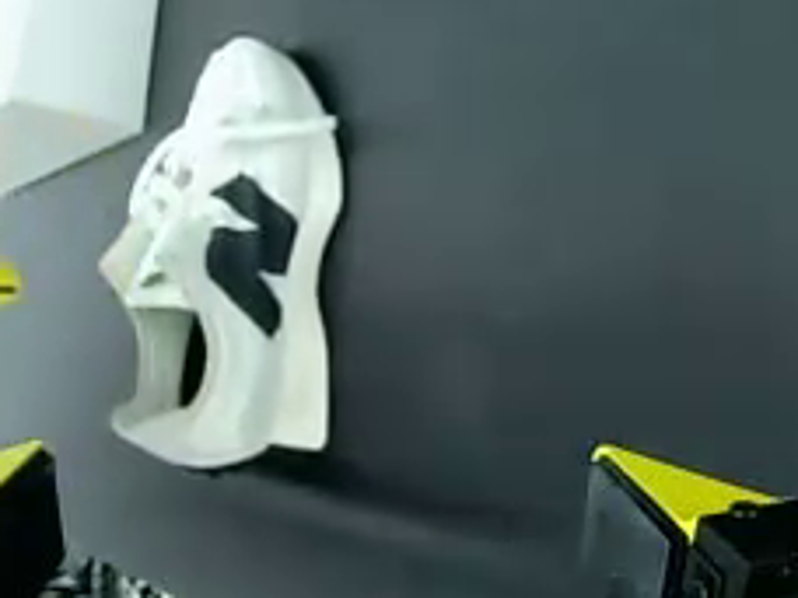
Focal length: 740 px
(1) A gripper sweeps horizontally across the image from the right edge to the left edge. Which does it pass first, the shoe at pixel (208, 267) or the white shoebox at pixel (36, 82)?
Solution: the shoe
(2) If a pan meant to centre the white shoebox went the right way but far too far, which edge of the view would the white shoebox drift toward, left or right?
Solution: right
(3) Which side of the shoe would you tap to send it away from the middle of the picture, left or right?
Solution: right
